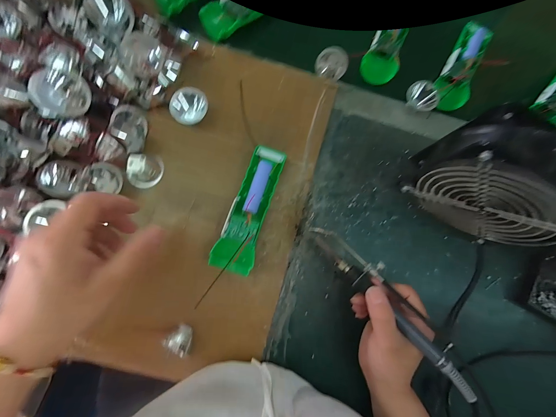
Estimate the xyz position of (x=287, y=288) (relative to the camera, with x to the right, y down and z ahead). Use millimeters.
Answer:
(12, 104, 313)

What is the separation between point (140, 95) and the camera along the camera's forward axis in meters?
0.301

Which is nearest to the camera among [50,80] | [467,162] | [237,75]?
[467,162]

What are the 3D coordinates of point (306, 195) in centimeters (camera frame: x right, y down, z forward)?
(3.8, -1.7, 32.7)

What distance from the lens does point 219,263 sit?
11.10 inches

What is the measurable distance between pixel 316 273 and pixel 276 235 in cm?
7.3

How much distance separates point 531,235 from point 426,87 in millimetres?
206

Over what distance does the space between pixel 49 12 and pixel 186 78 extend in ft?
0.482

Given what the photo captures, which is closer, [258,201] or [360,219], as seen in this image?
[258,201]

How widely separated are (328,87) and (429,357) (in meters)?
0.334

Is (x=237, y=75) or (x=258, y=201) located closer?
(x=258, y=201)

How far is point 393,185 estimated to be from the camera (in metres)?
0.334

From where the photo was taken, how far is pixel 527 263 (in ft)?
1.014

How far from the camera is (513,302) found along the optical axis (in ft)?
1.037

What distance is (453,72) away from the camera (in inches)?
13.14

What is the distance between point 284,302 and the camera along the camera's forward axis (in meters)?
0.311

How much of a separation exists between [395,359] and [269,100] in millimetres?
334

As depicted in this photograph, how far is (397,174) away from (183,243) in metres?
0.300

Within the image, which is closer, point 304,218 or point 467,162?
point 467,162

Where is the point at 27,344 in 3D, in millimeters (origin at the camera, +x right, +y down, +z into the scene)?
(-160, 87, 155)

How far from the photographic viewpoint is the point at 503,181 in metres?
0.212

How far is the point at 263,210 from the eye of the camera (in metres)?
0.300

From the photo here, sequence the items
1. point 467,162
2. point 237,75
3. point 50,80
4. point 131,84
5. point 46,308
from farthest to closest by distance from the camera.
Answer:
point 237,75, point 131,84, point 50,80, point 467,162, point 46,308
